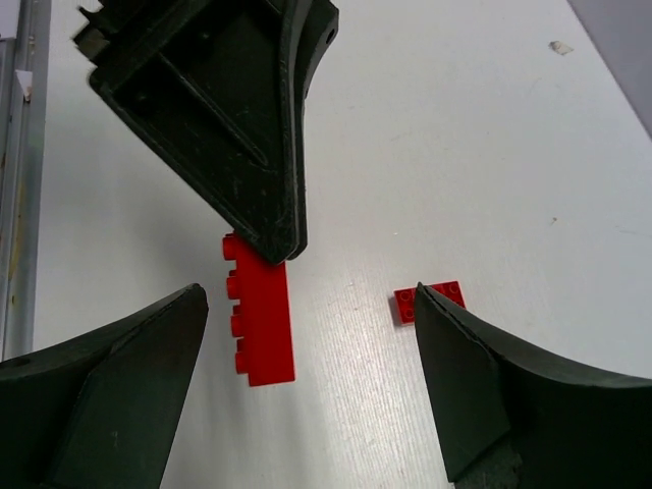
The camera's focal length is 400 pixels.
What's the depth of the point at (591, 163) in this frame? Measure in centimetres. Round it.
It's roughly 46 cm from the lens.
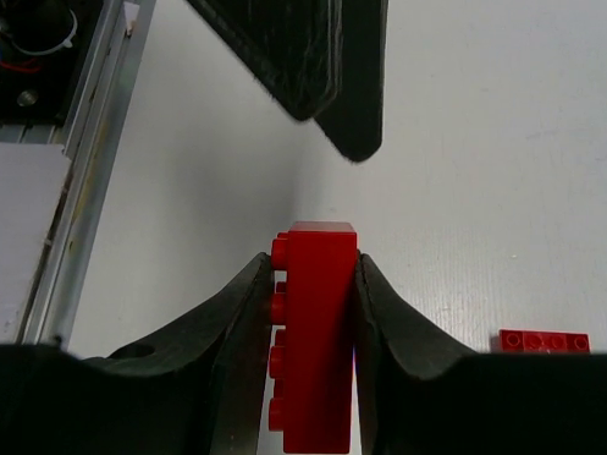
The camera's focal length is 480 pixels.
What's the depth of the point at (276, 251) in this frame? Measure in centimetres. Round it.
It's roughly 13 cm from the lens.
